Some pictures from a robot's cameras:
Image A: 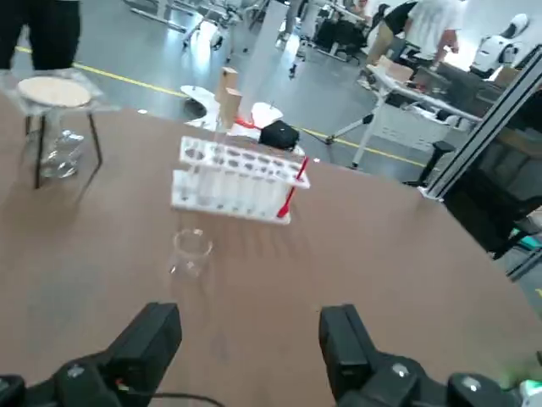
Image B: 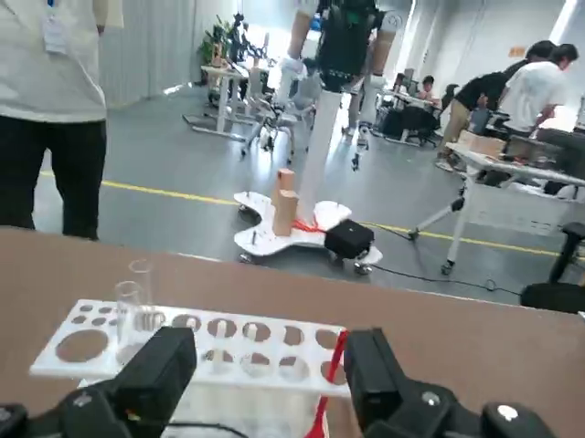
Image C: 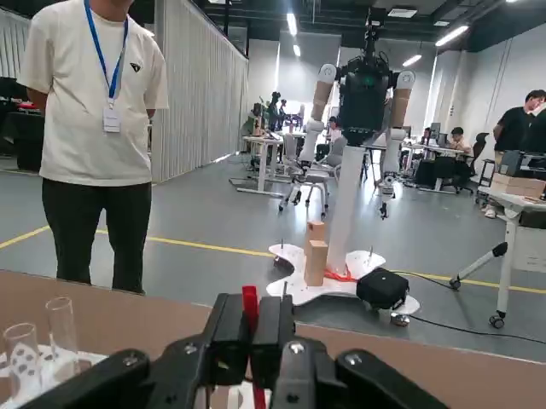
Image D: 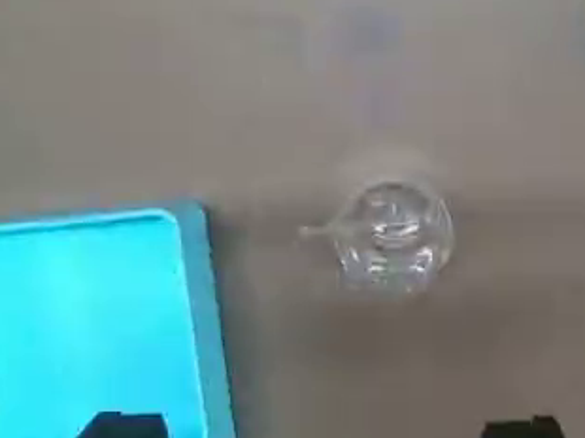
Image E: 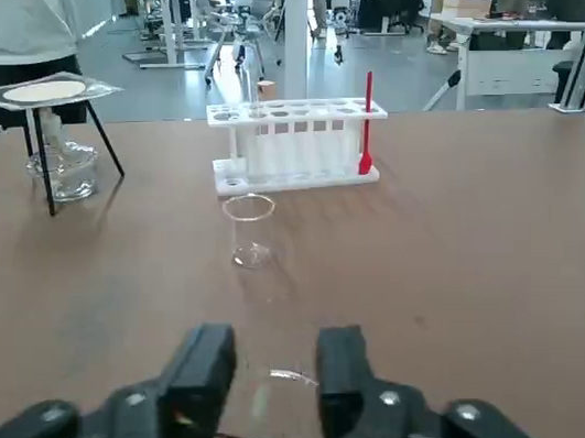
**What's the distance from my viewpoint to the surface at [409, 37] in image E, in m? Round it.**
6.3

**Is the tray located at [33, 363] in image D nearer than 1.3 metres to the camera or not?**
yes

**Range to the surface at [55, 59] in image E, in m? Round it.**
1.4

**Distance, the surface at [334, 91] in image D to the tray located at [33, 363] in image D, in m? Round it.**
0.3

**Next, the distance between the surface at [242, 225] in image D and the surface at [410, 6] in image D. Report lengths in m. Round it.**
0.2

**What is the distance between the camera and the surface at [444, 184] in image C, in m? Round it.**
6.3

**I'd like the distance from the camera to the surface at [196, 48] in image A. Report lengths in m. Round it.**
3.7

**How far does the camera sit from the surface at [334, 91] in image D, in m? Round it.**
0.6

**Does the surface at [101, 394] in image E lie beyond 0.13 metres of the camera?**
yes

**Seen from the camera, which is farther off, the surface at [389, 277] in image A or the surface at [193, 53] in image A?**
surface at [193, 53] in image A

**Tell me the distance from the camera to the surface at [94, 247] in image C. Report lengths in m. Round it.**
2.4

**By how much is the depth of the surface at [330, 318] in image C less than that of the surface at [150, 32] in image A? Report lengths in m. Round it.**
1.8

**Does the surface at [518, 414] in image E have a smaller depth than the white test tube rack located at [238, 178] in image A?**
yes

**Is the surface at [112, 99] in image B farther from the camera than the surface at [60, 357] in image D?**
yes

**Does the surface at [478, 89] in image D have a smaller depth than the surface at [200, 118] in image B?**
yes

